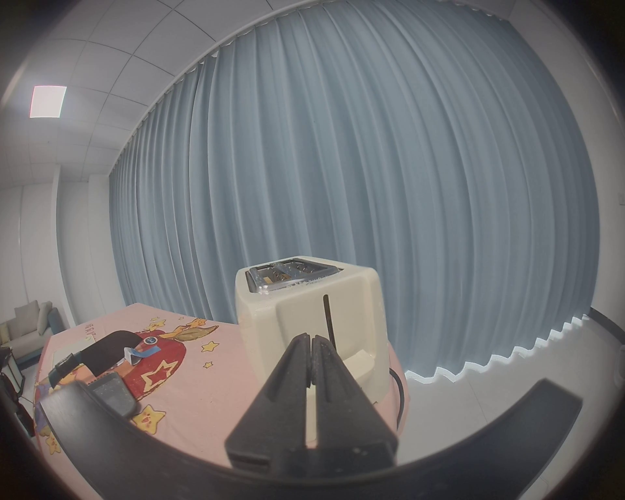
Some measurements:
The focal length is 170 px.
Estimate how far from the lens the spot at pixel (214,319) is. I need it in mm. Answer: Around 1062 mm.
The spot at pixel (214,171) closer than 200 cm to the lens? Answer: yes
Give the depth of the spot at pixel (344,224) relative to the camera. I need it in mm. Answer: About 764 mm.
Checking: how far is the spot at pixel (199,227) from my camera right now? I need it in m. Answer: The spot at pixel (199,227) sits about 1.002 m away.
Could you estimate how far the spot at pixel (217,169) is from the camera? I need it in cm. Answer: Somewhere near 93.9 cm.
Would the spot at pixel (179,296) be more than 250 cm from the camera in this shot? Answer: no
